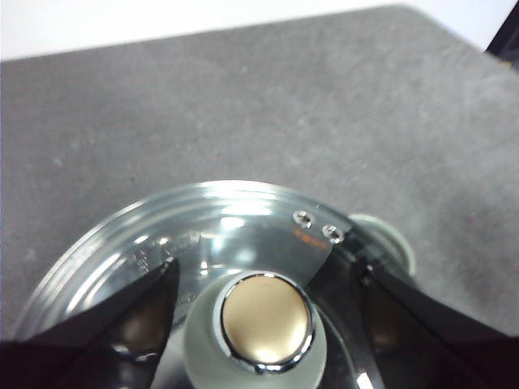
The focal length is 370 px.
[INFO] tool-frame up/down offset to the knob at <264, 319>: down by 3.6cm
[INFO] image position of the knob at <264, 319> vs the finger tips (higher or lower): lower
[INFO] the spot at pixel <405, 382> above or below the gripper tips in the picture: below
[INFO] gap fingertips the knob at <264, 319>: 4.0cm
